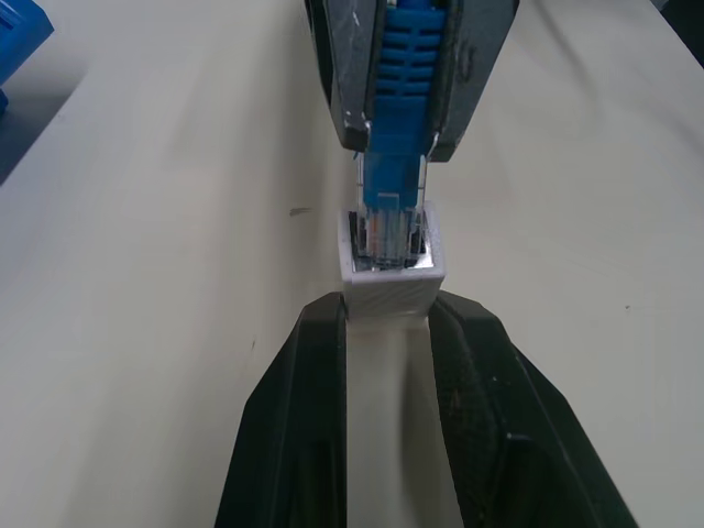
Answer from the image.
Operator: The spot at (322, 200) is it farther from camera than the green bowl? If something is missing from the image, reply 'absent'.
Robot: absent
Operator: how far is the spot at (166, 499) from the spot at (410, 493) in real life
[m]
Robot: My estimate is 0.051 m.
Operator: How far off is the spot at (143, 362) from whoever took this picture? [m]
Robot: I'd estimate 0.107 m.
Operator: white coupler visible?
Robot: Yep.
